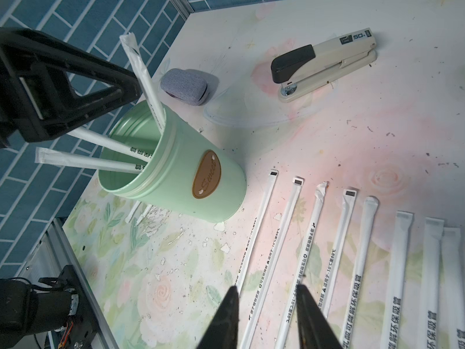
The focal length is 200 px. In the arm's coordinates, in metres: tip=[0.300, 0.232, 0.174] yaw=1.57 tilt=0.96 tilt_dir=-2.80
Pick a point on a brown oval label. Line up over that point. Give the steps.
Brown oval label: pixel (207, 176)
Where the gripper would land: (322, 282)
Gap right in the image ~ -0.107 m
Gap up in the image ~ 0.108 m
Image right, in the arm's axes = (cos(yaw), sin(yaw)) = (cos(1.57), sin(1.57)) = (0.001, 1.000)
Image up, in the arm's axes = (-sin(yaw), cos(yaw)) = (-1.000, 0.001)
Move = gap right * image right + gap up * image up = -0.107 * (0.001, 1.000) + 0.108 * (-1.000, 0.001) = (-0.108, -0.107) m
New position = tip + move = (0.300, 0.232) + (-0.108, -0.107) = (0.192, 0.125) m
Length of the move = sqrt((-0.108)**2 + (-0.107)**2) = 0.152 m
Lined up to begin with (within 0.02 m)? 0.152 >= 0.02, so no
